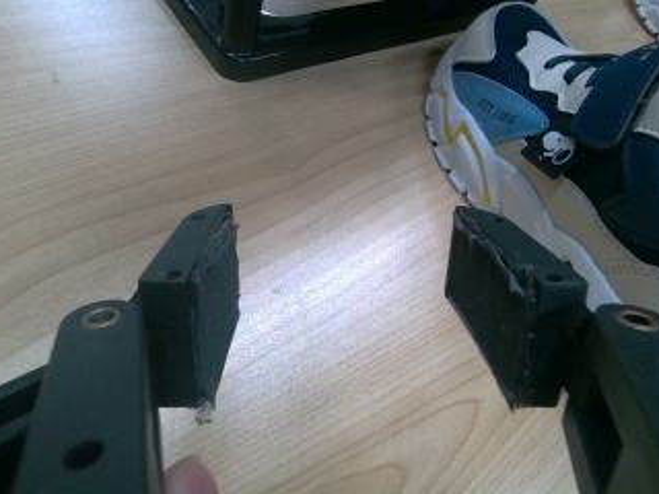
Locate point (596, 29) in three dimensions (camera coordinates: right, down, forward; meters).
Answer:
(0.217, -0.177, 0.369)

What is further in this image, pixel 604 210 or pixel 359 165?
pixel 359 165

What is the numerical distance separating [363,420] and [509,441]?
56 mm

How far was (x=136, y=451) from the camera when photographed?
48mm

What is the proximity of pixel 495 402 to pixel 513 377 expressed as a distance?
0.10 metres

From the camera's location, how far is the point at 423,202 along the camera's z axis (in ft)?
0.70

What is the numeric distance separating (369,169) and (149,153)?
100 millimetres

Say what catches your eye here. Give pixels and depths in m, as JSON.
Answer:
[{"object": "shoe", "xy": [620, 155], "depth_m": 0.154}]

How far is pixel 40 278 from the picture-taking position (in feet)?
0.48

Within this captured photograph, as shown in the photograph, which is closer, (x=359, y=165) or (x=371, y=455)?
(x=371, y=455)

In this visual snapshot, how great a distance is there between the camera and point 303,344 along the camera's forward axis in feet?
0.53

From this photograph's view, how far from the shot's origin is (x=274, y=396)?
5.88 inches

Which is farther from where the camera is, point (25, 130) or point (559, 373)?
point (25, 130)

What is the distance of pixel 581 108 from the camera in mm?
167

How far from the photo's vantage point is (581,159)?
0.17m

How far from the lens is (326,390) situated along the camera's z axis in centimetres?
15.5

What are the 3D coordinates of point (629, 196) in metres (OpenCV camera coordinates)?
(0.100, -0.017, 0.152)
